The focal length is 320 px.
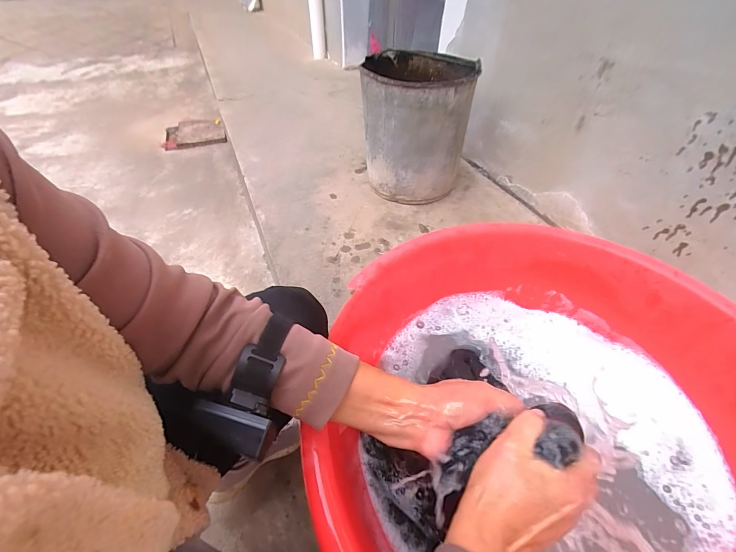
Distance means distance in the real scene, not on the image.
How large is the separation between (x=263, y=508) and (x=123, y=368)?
0.57 meters

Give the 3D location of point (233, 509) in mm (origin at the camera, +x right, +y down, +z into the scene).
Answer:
(-264, 461, 639)

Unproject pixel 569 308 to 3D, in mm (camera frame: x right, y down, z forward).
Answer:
(370, 60, 594)

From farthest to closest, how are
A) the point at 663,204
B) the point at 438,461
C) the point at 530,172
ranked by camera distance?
the point at 530,172 → the point at 663,204 → the point at 438,461

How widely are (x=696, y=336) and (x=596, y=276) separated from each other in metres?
0.15

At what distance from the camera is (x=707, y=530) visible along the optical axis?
0.39 meters

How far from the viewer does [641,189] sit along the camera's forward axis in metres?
0.64

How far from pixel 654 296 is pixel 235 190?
1.49 m

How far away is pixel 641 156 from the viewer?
61.8 cm

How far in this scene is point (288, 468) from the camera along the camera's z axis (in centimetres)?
68.1

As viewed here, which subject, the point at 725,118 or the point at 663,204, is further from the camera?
the point at 663,204

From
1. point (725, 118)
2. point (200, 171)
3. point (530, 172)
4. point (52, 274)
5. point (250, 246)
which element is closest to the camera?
point (52, 274)

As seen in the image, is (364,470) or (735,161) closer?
(364,470)

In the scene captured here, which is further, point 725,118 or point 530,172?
point 530,172

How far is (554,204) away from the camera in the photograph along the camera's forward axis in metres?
0.84

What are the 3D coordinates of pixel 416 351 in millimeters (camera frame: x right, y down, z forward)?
(83, 130, 560)

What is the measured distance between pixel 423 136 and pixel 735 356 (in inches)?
26.28

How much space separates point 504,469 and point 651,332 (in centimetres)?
45.0

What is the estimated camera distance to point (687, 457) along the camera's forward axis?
42.5 centimetres

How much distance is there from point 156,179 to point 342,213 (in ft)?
4.20

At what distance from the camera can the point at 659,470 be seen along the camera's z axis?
16.69 inches

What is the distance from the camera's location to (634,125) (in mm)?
617

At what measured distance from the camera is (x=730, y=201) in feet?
1.72
